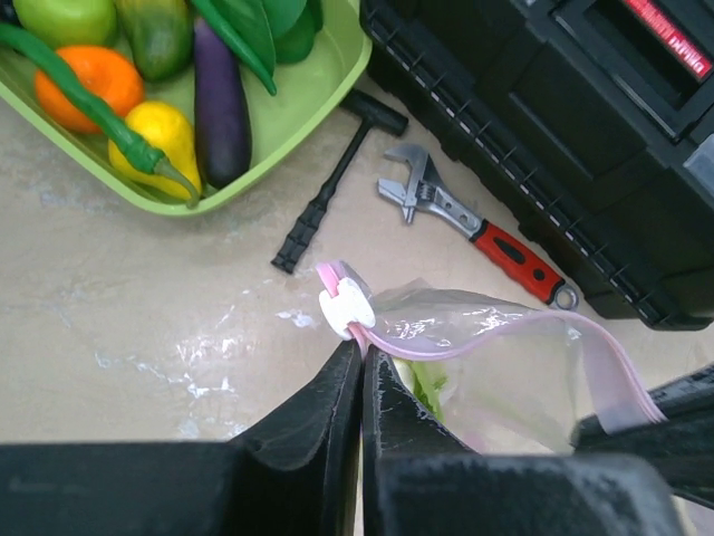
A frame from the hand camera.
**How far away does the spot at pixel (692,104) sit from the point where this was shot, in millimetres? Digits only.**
320

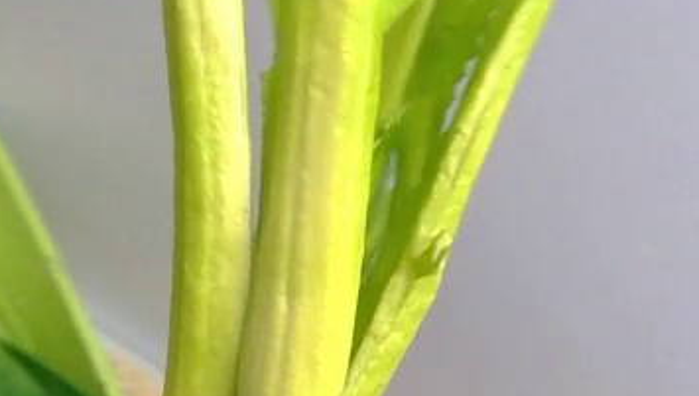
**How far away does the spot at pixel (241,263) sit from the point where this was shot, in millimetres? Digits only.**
144

